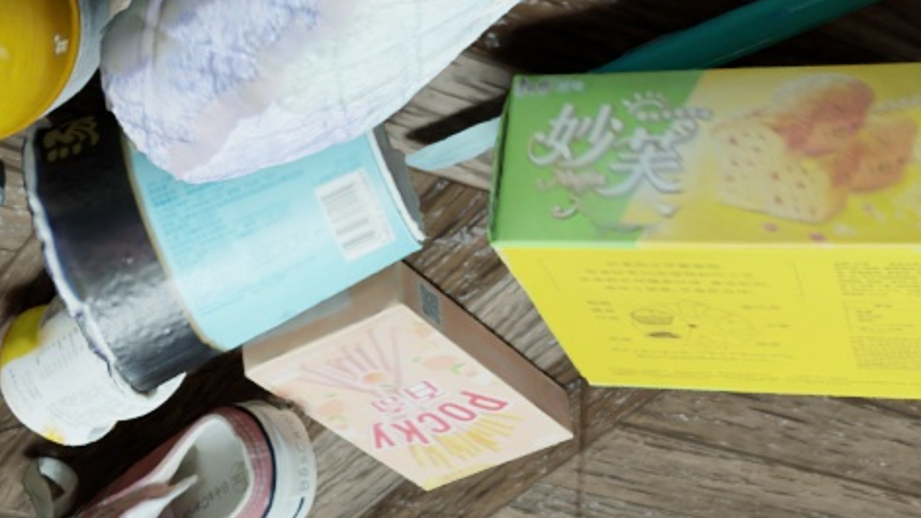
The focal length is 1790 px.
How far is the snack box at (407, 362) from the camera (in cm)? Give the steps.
Opposite edges: (243, 350), (573, 433)
Real span ≈ 15.7 cm
Span in pixels = √((573 - 243)² + (433 - 350)²) = 340 px
Distance from the camera = focal length · real span / span in pixels = 1790 · 15.7 / 340 = 82.7 cm
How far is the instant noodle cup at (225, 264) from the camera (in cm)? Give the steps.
Opposite edges: (39, 236), (426, 236)
Real span ≈ 14.0 cm
Span in pixels = 426 - 39 = 387 px
Distance from the camera = focal length · real span / span in pixels = 1790 · 14.0 / 387 = 64.8 cm
